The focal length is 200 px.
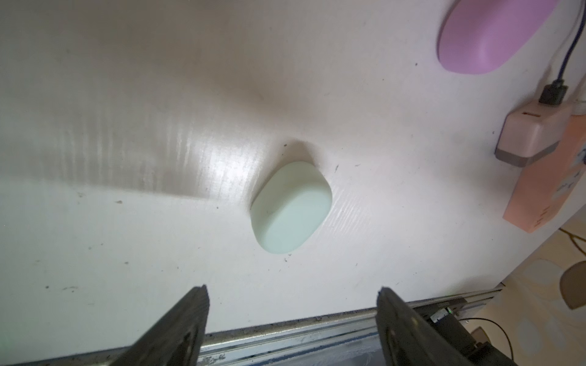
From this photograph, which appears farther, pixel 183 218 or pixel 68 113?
pixel 183 218

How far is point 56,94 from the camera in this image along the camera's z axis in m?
0.082

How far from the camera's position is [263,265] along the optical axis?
0.572 ft

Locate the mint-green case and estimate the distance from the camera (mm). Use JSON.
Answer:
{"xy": [292, 208], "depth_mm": 119}

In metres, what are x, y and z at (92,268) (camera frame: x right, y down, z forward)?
(-0.121, 0.049, 0.124)

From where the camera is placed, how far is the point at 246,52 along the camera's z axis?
0.096 metres

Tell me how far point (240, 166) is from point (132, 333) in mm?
159

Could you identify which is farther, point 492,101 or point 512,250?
point 512,250

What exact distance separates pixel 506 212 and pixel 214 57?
407 mm

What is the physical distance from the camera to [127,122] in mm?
94

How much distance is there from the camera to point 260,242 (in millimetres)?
127

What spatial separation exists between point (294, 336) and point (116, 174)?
0.849 ft

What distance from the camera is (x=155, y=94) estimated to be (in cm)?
9.3

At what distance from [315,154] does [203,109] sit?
0.235 feet

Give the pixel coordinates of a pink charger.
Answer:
[536,133]

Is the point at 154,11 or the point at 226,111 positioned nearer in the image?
the point at 154,11

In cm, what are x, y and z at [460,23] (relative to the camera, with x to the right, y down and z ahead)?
(9.4, -8.3, 11.4)

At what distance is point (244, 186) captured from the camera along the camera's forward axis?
0.131m

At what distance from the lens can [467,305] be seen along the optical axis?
50.0cm
